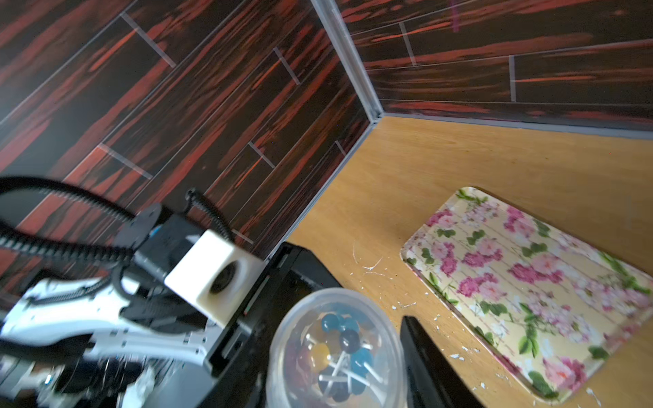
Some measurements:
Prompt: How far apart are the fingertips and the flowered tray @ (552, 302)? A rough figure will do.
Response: 0.42 metres away.

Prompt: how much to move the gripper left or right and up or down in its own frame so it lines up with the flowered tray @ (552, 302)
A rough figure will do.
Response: Move the gripper 0.33 metres to the right and 0.19 metres down.

